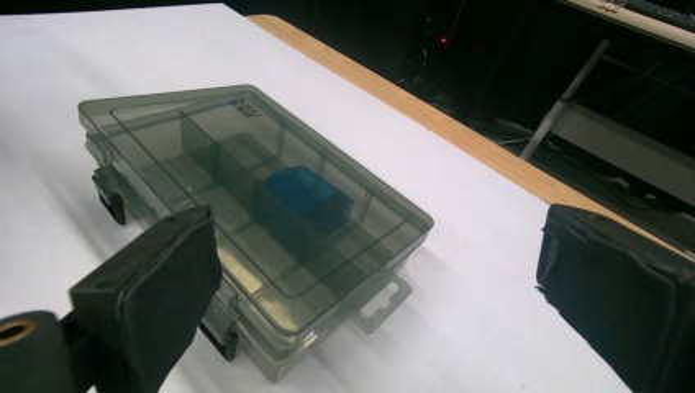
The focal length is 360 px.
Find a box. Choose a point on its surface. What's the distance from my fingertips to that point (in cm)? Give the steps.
Where the fingertips would meet: pixel (375, 217), depth ~ 11.2 cm
Box: pixel (307, 252), depth ~ 22.8 cm
Forward = object depth - fingertip depth = 22.8 - 11.2 = 11.6 cm
Right of the fingertips ~ -3.4 cm
Down from the fingertips ~ 3.0 cm
Distance = sqrt(forward**2 + right**2 + down**2) = sqrt(11.6**2 + (-3.4)**2 + 3.0**2) = 12.5 cm
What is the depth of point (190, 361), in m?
0.185
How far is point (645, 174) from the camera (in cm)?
140.6
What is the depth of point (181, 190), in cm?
19.4
